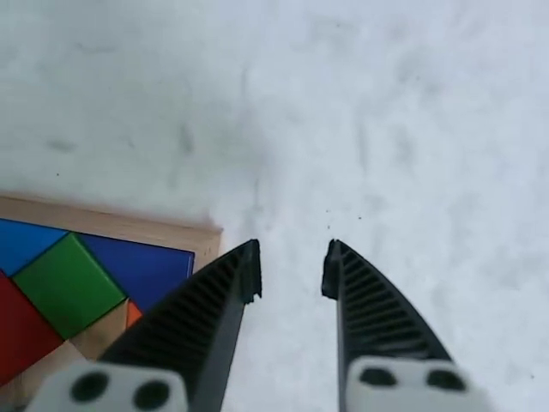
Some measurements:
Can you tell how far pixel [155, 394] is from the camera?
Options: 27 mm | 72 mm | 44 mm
72 mm
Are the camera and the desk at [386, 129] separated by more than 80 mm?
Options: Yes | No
Yes
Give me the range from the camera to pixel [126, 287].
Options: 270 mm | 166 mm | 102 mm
166 mm
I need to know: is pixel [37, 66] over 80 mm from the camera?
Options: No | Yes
Yes
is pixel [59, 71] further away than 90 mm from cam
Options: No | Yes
Yes
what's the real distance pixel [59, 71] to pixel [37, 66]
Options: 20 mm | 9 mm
9 mm
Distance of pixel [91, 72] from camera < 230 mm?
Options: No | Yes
Yes
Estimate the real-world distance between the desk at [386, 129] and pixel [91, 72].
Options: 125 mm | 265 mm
125 mm
